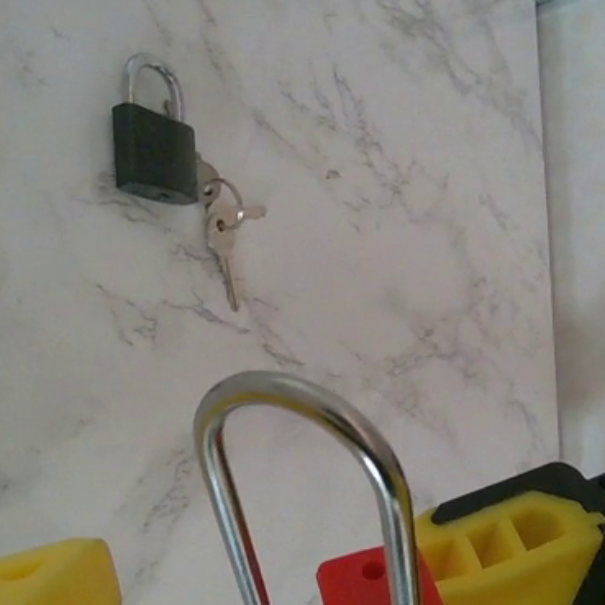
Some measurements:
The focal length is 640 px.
Input: Can you tell me whether the shackle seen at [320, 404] is more than 1 centimeter from the gripper's fingertips in a straight line?
a) No
b) Yes
Output: b
Input: Lateral avoidance of the small black padlock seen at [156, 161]: which direction should the gripper move?
a) right
b) left
Output: a
Input: If the small black padlock is the reference, is the shackle closer to the camera or farther away?
a) farther
b) closer
Output: b
